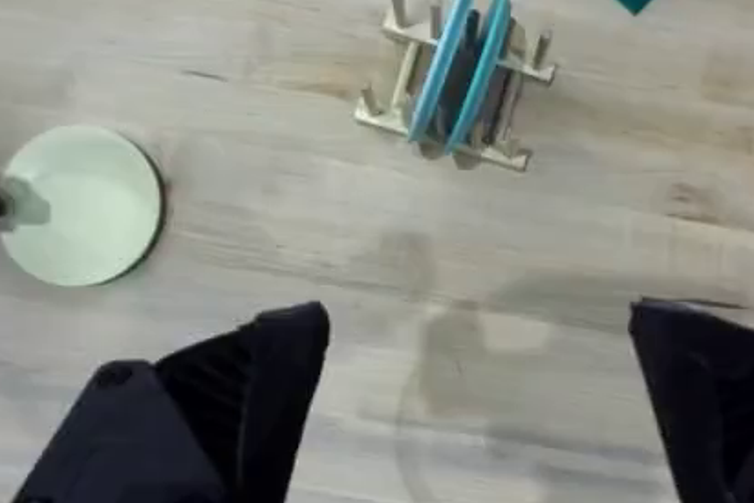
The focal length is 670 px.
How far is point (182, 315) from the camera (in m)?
0.479
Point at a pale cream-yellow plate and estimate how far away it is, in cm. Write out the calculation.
Position in the image: (83, 185)
Opposite edges: (82, 127), (82, 284)
Size in the image = 284 − 127 = 157 px
Actual size ≈ 11.4 cm
Distance from the camera = focal length × actual size / size in the image = 670 × 11.4 / 157 = 48.6 cm
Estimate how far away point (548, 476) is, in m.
0.479
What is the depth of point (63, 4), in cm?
49.0
